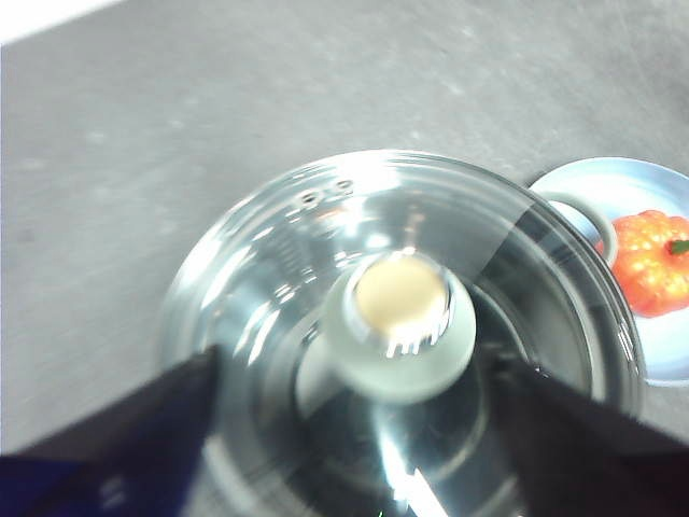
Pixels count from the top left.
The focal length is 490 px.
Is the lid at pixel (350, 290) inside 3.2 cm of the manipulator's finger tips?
No.
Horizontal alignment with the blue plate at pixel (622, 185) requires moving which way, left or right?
right
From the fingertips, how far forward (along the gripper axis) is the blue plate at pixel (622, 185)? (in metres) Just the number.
0.337
